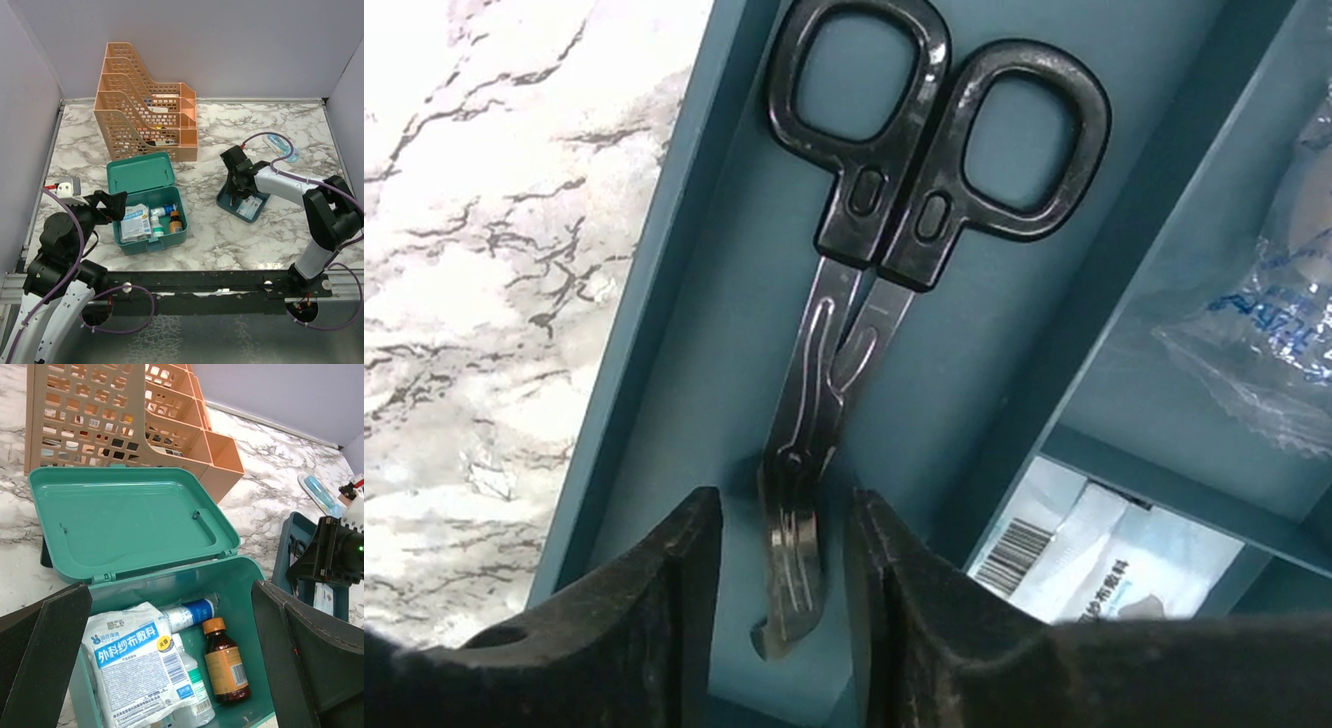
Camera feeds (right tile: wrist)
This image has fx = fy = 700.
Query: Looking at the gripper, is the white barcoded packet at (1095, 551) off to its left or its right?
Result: For the white barcoded packet at (1095, 551), it's right.
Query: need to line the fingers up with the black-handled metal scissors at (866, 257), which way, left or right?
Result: right
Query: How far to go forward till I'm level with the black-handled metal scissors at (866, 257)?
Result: Close to 2.8cm.
